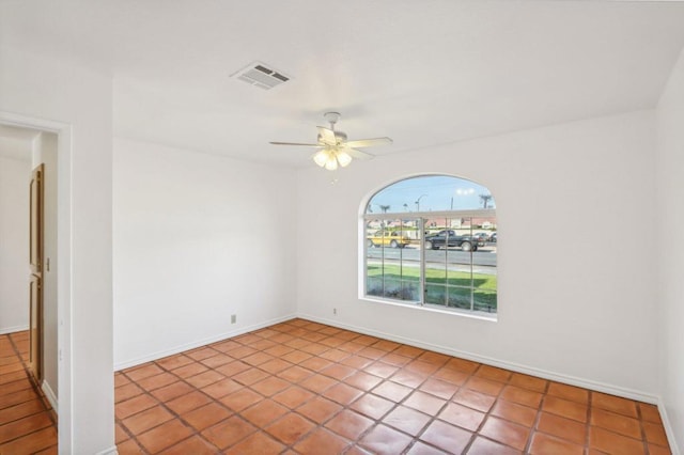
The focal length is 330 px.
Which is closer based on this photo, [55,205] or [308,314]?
[55,205]

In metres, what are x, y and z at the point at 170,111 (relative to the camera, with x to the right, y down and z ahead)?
(-1.55, -1.05, 2.96)

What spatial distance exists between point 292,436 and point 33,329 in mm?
3057

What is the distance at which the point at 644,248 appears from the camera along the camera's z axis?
116 inches

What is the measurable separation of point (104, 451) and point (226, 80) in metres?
2.67

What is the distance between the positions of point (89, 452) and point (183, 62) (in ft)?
8.50

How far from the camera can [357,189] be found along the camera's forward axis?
16.4ft

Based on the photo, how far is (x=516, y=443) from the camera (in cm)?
241

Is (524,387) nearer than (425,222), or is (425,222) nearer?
(524,387)

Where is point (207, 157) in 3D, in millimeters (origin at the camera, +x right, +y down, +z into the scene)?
(-1855, -968, 4535)

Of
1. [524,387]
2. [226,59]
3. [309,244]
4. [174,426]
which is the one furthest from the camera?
[309,244]

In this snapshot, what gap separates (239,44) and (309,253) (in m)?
4.03

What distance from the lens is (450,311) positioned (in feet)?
13.8

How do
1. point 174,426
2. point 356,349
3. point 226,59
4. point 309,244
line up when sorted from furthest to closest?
point 309,244 > point 356,349 > point 174,426 > point 226,59

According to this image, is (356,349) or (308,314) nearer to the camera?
(356,349)

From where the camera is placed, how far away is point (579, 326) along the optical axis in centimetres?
325

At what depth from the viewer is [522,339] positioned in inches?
141

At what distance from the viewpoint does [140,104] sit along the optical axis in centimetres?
279

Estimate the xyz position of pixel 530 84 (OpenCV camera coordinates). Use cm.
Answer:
(140, -106, 244)

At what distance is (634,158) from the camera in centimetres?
299

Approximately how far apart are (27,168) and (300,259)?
4516 mm

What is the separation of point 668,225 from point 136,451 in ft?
13.8

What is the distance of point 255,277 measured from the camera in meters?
5.16
